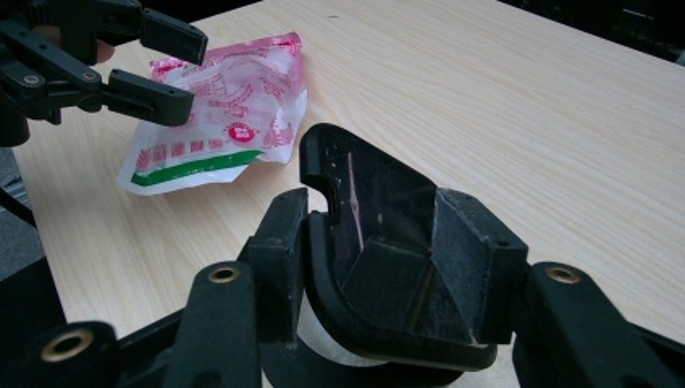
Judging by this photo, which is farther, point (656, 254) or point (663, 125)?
point (663, 125)

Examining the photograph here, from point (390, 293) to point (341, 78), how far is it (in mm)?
312

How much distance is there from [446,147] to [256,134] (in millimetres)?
159

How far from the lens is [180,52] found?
23.9cm

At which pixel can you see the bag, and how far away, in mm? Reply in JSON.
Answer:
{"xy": [226, 122], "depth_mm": 269}

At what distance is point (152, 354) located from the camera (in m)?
0.063

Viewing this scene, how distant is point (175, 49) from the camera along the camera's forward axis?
0.778ft

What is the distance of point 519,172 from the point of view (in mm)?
283

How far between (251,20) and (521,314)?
1.627ft

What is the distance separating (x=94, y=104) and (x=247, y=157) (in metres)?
0.090

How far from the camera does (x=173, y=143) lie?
25.1cm

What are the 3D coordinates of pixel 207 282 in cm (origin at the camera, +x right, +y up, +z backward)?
(-2.5, -1.6, -6.5)

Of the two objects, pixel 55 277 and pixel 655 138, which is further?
pixel 655 138

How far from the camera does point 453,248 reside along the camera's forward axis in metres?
0.090

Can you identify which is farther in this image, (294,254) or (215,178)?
(215,178)

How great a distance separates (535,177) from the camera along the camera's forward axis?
279 millimetres

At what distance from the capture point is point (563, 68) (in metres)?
0.384

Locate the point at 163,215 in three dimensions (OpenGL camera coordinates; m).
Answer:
(-0.131, -0.016, -0.258)
